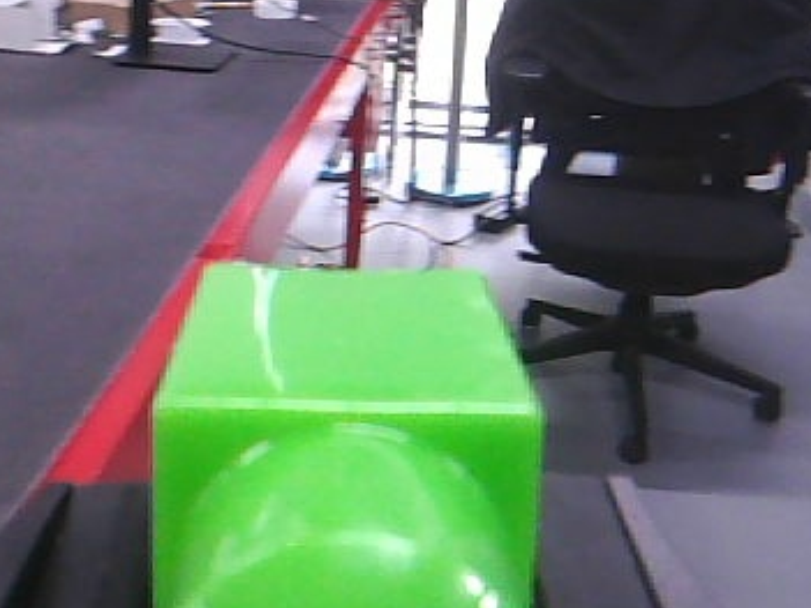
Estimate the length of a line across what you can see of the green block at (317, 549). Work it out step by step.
Real size ≈ 3.2 cm
Edge pixels: (151, 549), (537, 549)
Size in pixels = 537 - 151 = 386 px
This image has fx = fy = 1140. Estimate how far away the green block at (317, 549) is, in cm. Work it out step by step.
Distance from the camera = focal length * real size / size in pixels = 1140 * 3.2 / 386 = 9.5 cm
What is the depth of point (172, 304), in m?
0.922
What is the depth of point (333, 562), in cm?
8.1
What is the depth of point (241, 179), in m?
1.279
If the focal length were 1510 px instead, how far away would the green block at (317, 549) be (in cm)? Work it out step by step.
Distance from the camera = focal length * real size / size in pixels = 1510 * 3.2 / 386 = 12.5 cm
